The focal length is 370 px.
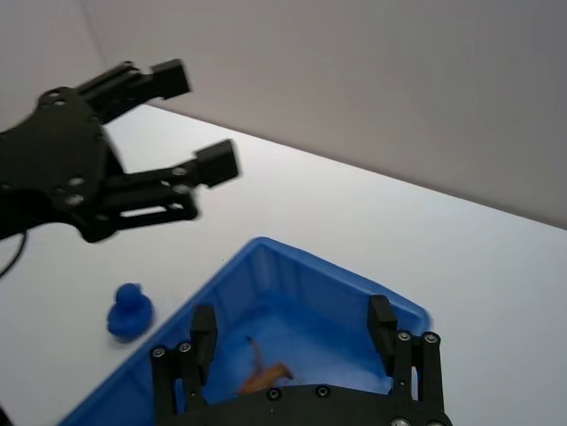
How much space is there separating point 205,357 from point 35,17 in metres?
0.862

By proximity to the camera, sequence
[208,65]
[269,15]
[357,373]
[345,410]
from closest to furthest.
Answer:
[345,410] → [357,373] → [269,15] → [208,65]

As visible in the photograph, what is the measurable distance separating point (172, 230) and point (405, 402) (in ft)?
1.426

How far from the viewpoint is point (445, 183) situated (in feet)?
1.643

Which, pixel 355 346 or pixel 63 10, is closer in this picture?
pixel 355 346

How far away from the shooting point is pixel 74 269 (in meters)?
0.462

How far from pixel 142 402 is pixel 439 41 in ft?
1.524

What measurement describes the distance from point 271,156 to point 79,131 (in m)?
0.446

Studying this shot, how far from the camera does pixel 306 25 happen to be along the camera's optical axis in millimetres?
497

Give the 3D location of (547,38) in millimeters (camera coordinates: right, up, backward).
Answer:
(251, 166, -348)

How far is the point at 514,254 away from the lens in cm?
40.8

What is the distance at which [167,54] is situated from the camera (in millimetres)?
714

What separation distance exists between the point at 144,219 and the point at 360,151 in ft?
1.473

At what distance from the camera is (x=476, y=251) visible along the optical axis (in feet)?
1.365

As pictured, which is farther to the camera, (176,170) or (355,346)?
(355,346)

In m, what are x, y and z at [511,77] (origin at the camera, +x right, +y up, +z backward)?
(0.240, 0.143, -0.384)

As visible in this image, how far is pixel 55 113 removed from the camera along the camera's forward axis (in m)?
0.176

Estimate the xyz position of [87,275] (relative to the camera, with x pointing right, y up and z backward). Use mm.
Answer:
(-246, -79, -452)

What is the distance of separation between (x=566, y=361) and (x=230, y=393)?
0.294m

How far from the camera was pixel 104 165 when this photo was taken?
0.531ft

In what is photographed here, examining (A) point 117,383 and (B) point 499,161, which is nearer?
(A) point 117,383

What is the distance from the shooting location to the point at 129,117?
76.9cm

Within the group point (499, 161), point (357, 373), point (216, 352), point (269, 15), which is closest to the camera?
point (357, 373)
